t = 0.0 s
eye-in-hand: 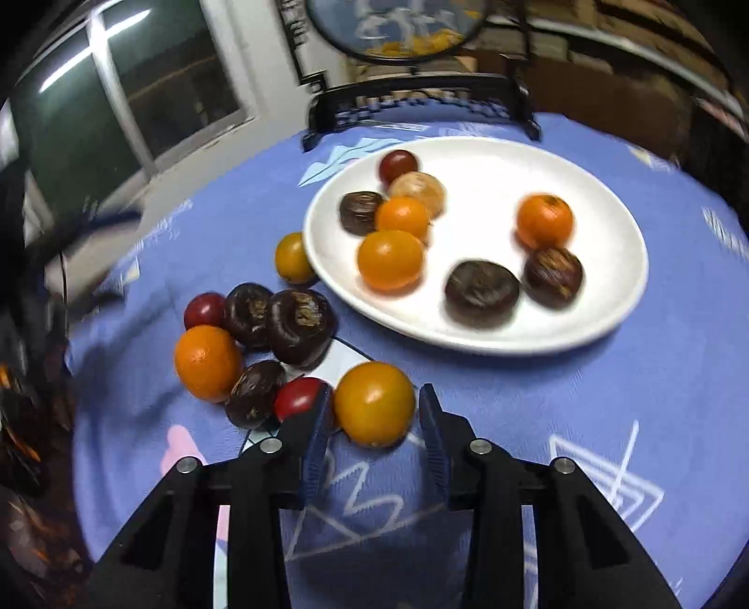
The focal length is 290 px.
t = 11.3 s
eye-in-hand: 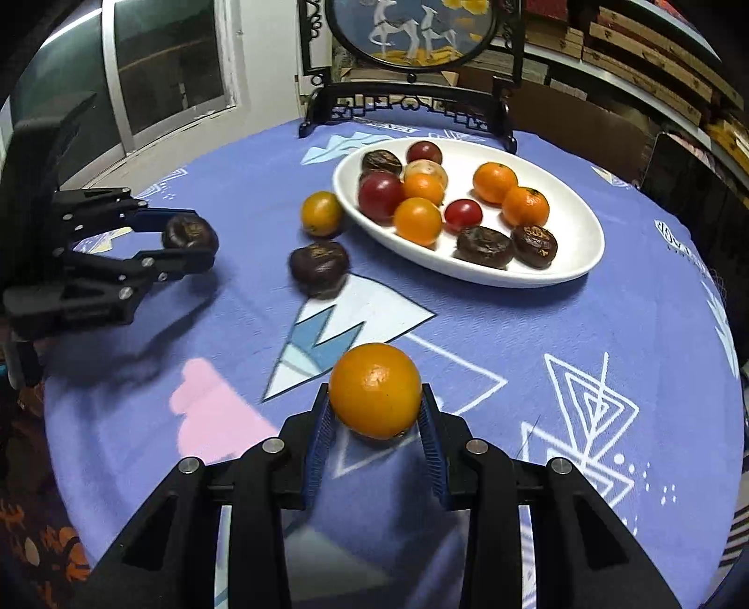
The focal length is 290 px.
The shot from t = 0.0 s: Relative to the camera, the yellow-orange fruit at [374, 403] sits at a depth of 11.1 centimeters.
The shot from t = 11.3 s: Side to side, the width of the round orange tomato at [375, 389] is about 3.5 centimeters.
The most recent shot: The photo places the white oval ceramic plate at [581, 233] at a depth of 21.3 centimeters.
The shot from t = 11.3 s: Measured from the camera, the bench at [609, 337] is 16.3 centimeters away.
